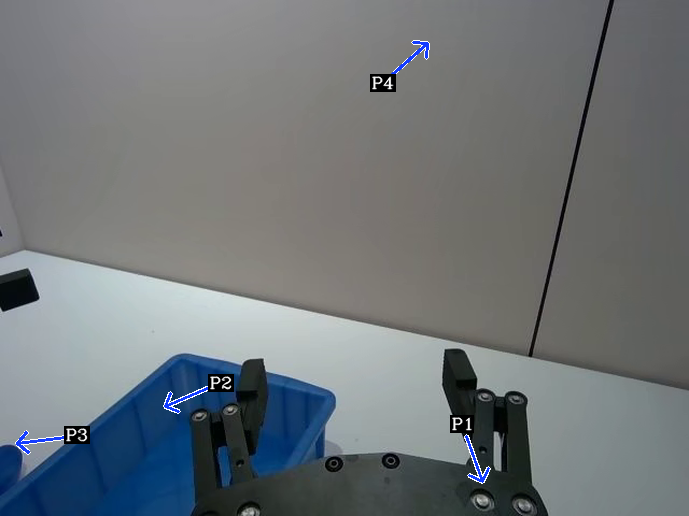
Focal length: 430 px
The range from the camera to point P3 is 41 cm.
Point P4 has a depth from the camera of 48 cm.
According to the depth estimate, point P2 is 41 cm from the camera.
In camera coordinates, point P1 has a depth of 10 cm.
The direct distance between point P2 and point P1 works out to 38 cm.
